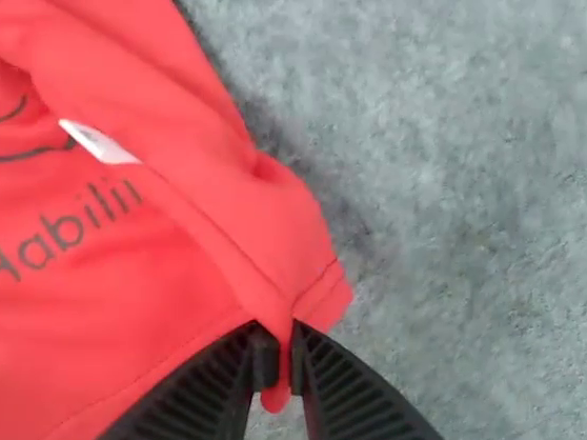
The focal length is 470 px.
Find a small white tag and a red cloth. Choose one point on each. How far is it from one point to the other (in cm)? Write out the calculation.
Small white tag: at (97, 142), depth ≈ 15.1 cm
Red cloth: at (108, 271), depth ≈ 17.5 cm
Difference across the image ≈ 4.2 cm
Depth difference = 17.5 - 15.1 = 2.4 cm
Straight-line distance = √(difference across the image² + depth difference²) = √(4.2² + 2.4²) = 4.8 cm
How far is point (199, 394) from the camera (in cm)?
10.0
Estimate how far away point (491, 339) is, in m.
0.24
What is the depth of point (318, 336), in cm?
12.4
